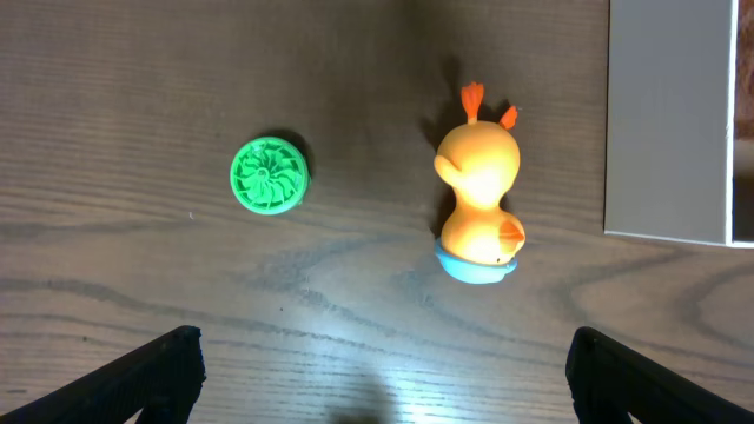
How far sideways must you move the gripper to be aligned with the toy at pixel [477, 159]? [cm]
right: 6.0 cm

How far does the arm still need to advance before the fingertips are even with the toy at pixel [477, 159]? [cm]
15.3 cm

